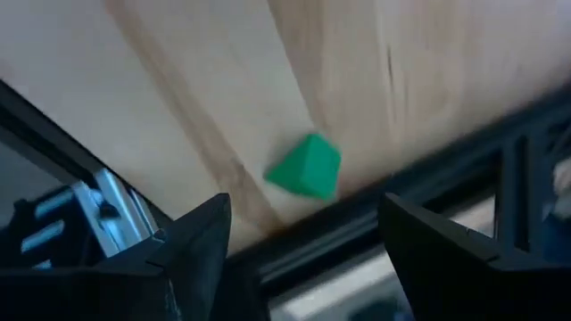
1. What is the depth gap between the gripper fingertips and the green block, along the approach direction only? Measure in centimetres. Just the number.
5.0
